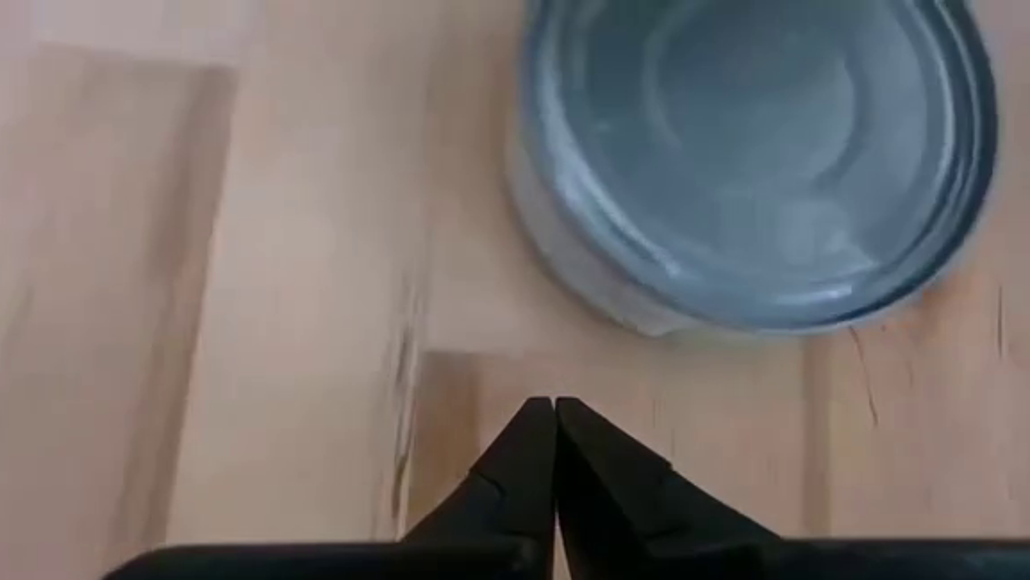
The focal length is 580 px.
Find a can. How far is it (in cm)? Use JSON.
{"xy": [754, 136], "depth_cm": 10.2}
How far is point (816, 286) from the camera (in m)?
0.100
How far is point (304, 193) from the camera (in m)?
0.120
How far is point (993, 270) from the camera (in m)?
0.134
